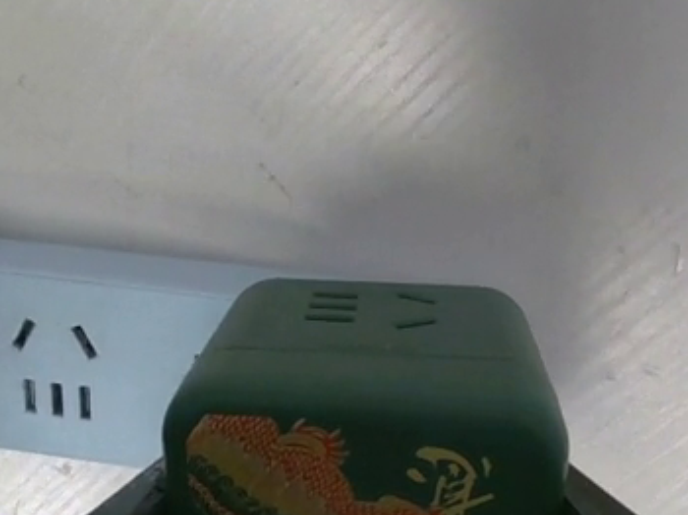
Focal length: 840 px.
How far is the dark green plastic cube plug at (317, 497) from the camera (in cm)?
11.4
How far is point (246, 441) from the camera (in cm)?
11.2
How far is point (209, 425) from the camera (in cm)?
11.1
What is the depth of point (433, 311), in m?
0.14
